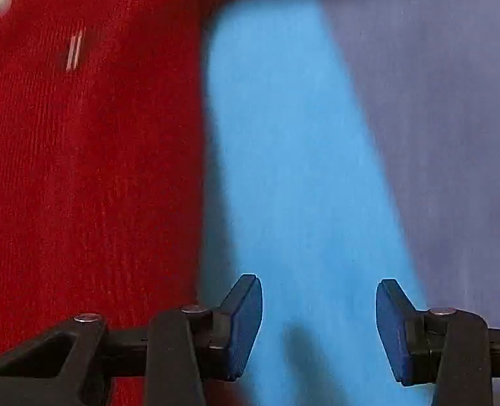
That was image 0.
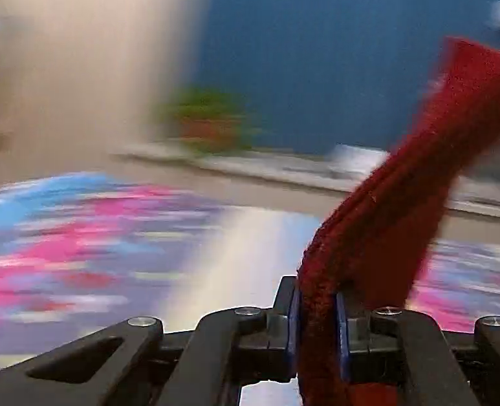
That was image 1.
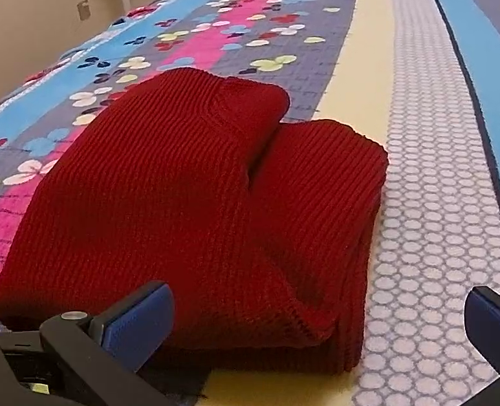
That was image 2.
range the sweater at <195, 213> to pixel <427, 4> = 38.0 in
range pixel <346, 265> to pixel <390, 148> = 9.5 in
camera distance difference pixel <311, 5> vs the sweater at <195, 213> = 29.8 in
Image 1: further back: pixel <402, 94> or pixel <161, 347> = Pixel <402, 94>
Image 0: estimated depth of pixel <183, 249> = 8.6 in
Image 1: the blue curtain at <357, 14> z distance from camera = 93.3 in
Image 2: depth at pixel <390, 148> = 19.4 in
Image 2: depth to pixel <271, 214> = 12.2 in
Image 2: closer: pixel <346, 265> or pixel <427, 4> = Pixel <346, 265>
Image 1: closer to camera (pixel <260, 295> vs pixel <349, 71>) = Pixel <260, 295>
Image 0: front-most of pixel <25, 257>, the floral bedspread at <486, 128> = The floral bedspread at <486, 128>
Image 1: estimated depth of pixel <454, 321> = 32.8 in
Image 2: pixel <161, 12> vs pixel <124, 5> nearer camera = Pixel <161, 12>
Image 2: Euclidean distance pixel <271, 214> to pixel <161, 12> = 40.9 in
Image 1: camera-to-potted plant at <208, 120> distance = 83.8 in
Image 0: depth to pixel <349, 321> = 7.1 in
